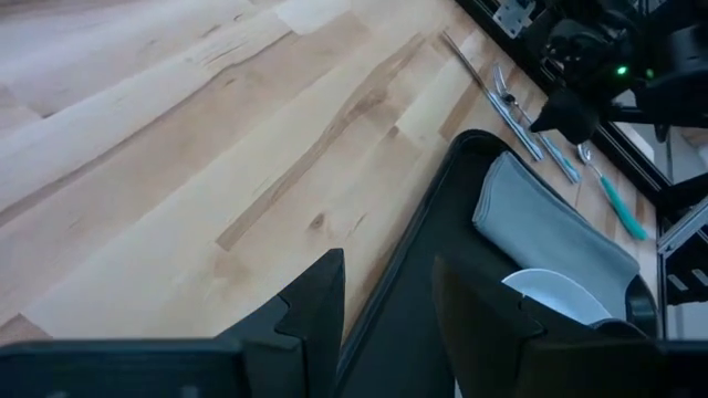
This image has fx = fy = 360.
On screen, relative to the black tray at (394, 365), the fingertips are higher.
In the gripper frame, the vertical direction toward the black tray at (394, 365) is down.
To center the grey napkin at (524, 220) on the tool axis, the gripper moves 18 centimetres right and 11 centimetres down.
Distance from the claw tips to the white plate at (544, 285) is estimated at 33 centimetres.
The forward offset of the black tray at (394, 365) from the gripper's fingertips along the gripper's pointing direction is 12 centimetres.
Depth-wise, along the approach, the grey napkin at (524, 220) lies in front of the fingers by 29 centimetres.
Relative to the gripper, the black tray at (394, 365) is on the right.
